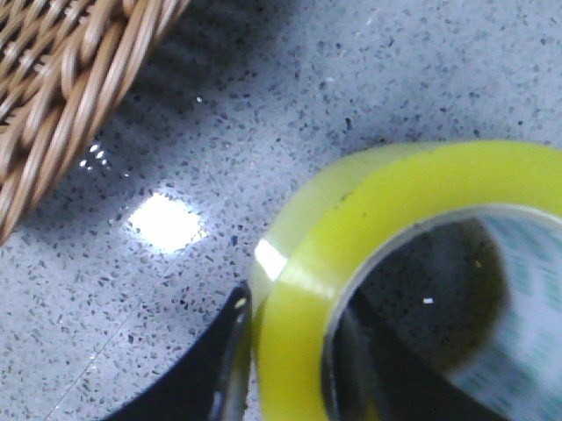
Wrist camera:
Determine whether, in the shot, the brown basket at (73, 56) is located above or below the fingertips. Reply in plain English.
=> In the shot, the brown basket at (73, 56) is above the fingertips.
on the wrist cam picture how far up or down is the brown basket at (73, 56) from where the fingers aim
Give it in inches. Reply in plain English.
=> Jog 2.6 in up.
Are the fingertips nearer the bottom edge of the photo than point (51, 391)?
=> No.
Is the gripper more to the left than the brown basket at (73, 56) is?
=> no
